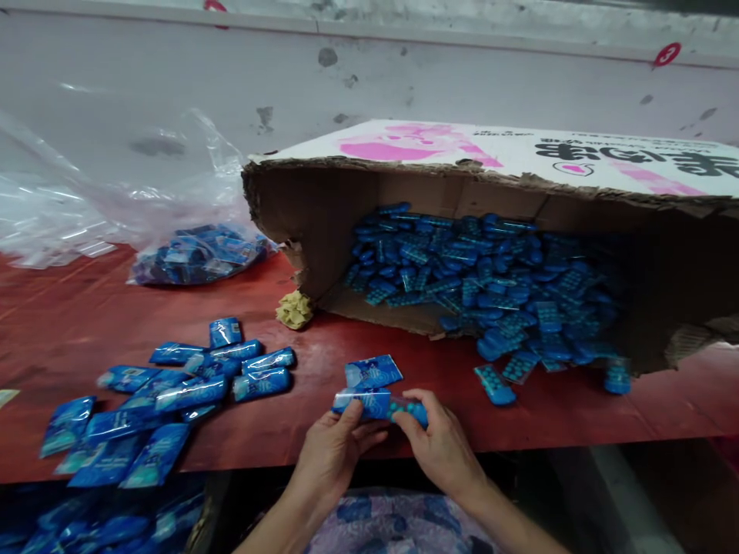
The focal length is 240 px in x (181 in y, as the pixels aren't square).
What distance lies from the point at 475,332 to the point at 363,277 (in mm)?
271

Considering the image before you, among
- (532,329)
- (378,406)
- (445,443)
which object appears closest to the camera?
(445,443)

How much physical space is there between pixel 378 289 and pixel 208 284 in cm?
38.0

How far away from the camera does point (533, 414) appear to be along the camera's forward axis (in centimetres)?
31.1

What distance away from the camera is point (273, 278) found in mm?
605

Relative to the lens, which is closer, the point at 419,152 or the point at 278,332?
the point at 419,152

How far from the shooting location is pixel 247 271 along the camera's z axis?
630 millimetres

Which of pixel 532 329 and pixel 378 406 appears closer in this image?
pixel 378 406

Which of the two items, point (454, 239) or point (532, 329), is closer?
point (532, 329)

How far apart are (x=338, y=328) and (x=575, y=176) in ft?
1.44

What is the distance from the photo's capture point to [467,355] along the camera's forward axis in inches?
15.46

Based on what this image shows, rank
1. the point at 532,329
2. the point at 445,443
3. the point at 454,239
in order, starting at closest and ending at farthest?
the point at 445,443, the point at 532,329, the point at 454,239

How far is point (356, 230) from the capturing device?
0.49 m

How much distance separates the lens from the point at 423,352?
40.3 cm

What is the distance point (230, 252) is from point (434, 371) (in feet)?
1.66

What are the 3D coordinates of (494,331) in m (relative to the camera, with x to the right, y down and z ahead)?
(0.213, 0.124, 0.381)

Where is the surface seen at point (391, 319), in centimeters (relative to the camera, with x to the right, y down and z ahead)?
(4.5, 10.9, 46.2)

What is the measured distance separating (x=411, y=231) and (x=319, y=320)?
12.17 inches

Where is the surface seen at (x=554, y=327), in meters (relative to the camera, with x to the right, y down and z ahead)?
(0.327, 0.120, 0.381)

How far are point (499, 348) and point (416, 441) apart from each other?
0.21 meters

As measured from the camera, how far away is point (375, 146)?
0.26 meters

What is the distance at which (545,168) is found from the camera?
0.20 m

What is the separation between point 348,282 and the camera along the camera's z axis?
51.6cm
